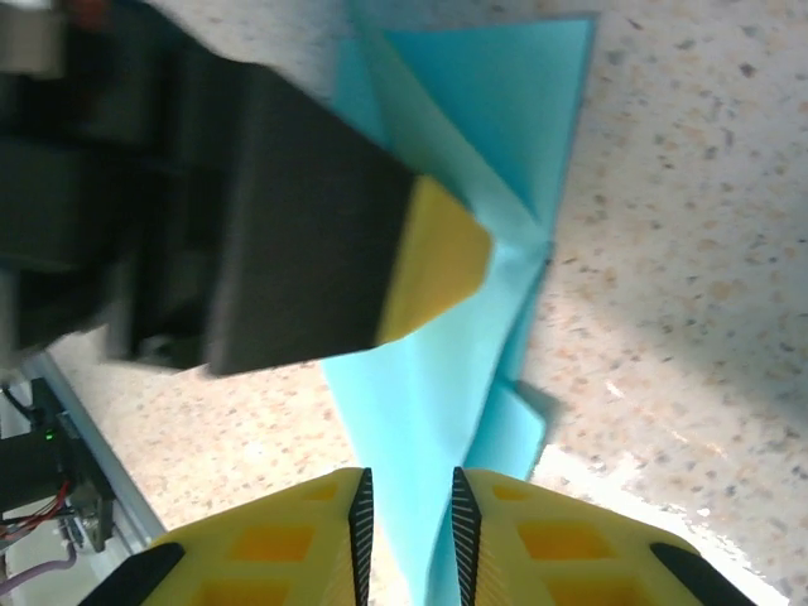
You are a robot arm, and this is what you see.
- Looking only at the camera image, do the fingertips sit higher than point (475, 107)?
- No.
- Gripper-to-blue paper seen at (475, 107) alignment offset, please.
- About 1.8 centimeters right and 6.1 centimeters up.
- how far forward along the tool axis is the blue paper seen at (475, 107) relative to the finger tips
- 8.4 centimeters forward.
